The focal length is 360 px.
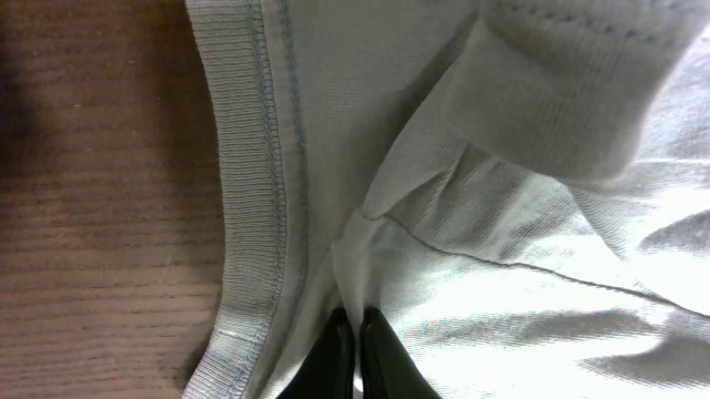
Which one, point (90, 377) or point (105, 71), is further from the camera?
point (90, 377)

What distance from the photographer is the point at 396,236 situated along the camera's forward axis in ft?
0.29

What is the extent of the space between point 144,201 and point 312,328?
53 millimetres

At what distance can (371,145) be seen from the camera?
8.1cm

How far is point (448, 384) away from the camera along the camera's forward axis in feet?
0.36

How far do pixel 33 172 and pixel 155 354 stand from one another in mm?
57

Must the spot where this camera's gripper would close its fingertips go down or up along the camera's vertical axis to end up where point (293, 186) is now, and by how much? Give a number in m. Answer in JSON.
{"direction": "up", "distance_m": 0.037}

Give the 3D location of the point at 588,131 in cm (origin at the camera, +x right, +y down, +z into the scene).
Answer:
(5.1, -1.5, 7.8)

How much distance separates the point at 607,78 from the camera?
0.07m

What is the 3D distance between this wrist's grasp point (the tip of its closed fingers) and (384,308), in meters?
0.009

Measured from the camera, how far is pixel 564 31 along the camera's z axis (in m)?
0.07

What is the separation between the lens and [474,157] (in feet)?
0.27

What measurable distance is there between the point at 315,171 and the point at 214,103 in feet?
0.09

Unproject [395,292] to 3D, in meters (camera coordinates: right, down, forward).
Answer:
(0.010, 0.024, 0.094)

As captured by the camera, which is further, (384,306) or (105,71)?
(384,306)

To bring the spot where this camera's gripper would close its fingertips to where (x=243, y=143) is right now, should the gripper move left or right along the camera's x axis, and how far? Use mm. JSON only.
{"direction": "left", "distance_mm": 24}

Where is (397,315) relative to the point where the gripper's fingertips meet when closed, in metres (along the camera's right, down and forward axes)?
(0.012, -0.002, 0.002)

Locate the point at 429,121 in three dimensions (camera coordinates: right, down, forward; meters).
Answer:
(0.016, -0.017, 0.080)

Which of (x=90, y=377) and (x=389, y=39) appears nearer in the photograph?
(x=389, y=39)

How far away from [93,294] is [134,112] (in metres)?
0.05

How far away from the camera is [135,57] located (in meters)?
0.07

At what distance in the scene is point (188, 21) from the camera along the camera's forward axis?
7.1 centimetres

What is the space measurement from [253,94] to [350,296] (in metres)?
0.05

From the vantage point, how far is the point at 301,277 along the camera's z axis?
92 millimetres
